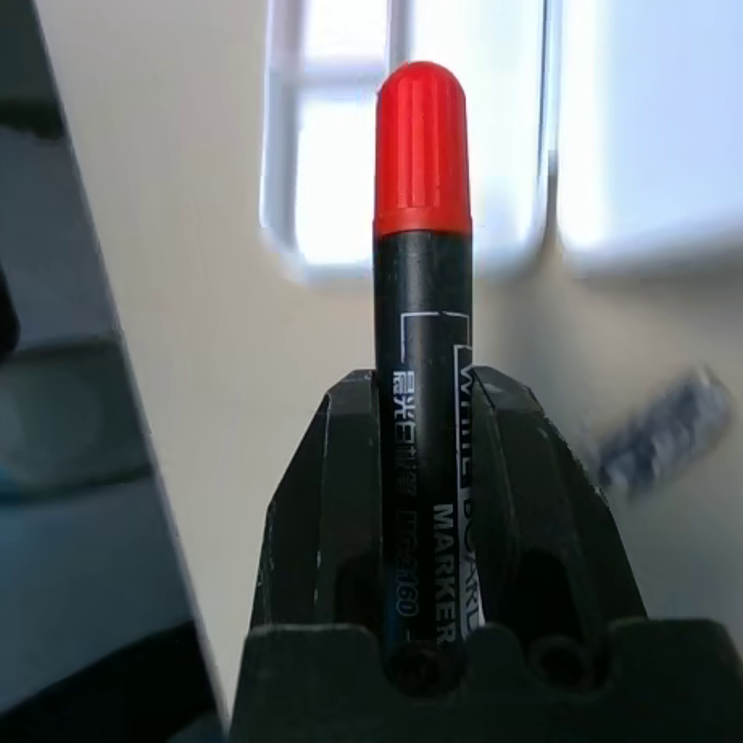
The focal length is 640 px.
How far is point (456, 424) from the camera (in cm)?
11.3
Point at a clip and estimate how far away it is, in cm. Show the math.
Position in the image: (658, 432)
Edge pixels: (640, 408), (686, 470)
Span in pixels = sqrt((686 - 640)^2 + (470 - 408)^2) = 77 px
True span ≈ 2.3 cm
Depth = focal length * true span / span in pixels = 640 * 2.3 / 77 = 19.1 cm
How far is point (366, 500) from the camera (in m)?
0.089
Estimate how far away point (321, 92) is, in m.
0.208
